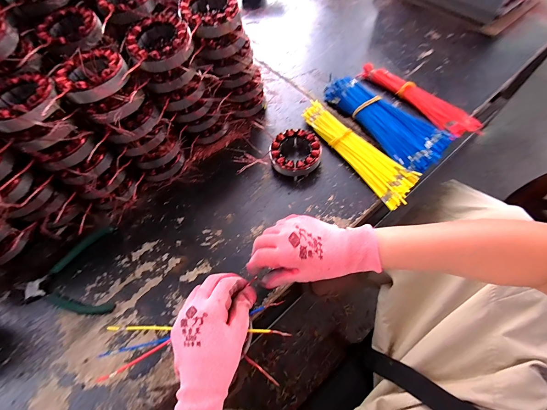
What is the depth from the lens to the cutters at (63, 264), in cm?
39.5
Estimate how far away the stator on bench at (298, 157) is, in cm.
46.9
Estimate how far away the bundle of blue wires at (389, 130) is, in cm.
49.2
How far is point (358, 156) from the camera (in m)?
0.458
